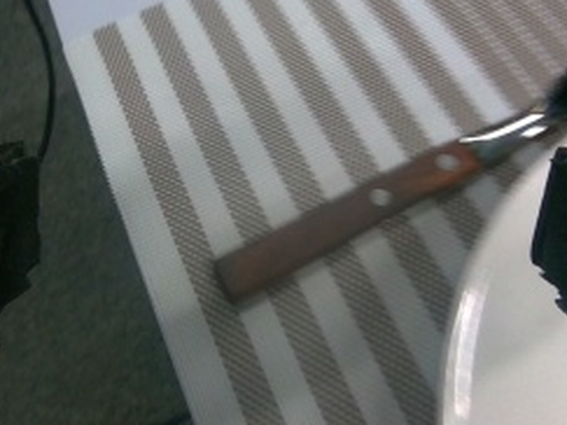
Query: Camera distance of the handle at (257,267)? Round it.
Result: Approx. 17 cm
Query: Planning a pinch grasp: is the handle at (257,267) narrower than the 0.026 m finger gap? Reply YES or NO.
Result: YES
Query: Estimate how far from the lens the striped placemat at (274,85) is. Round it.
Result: Approx. 20 cm
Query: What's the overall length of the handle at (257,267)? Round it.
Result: Approx. 10 cm
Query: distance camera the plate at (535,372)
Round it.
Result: Approx. 13 cm
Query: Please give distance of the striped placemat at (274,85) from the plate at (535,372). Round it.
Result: Approx. 13 cm
